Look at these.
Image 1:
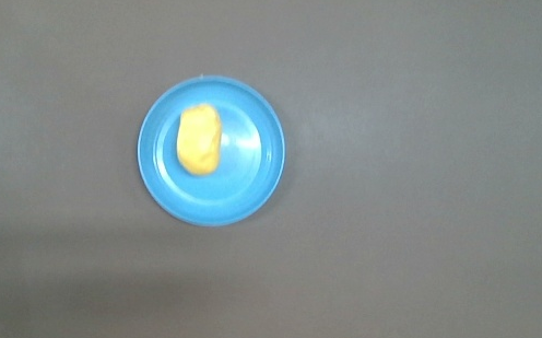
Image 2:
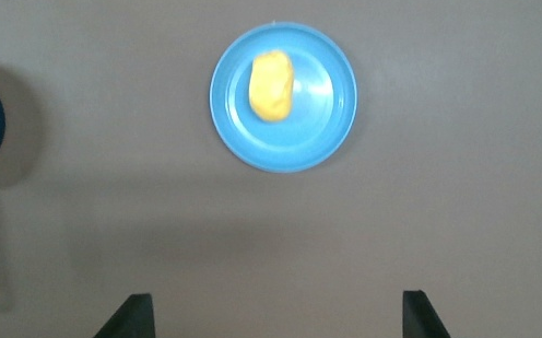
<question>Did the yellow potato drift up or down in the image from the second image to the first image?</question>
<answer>down</answer>
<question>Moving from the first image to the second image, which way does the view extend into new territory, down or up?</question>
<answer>down</answer>
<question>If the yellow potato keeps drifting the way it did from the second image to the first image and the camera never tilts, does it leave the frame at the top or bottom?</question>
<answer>bottom</answer>
